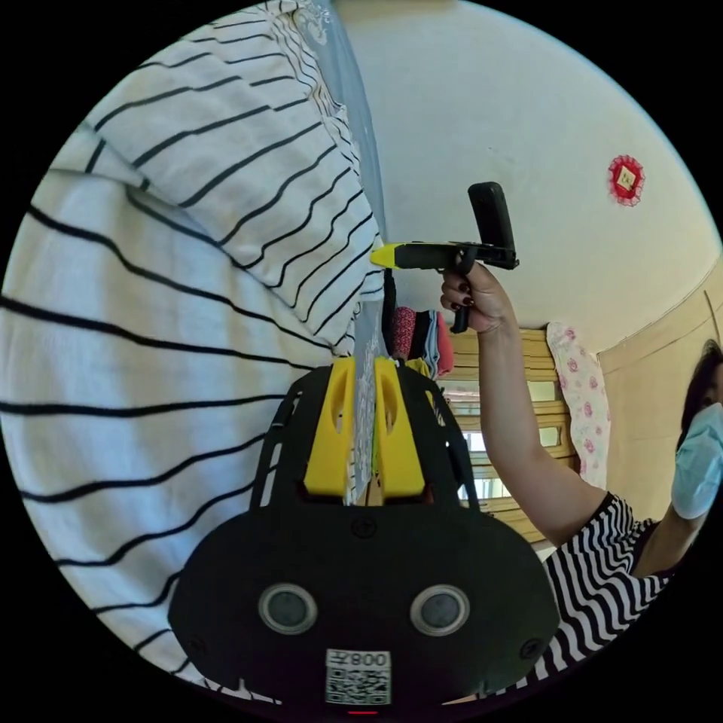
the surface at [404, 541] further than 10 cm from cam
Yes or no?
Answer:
No.
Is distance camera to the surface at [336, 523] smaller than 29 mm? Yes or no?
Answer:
No.
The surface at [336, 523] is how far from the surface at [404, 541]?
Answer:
About 0.019 m.
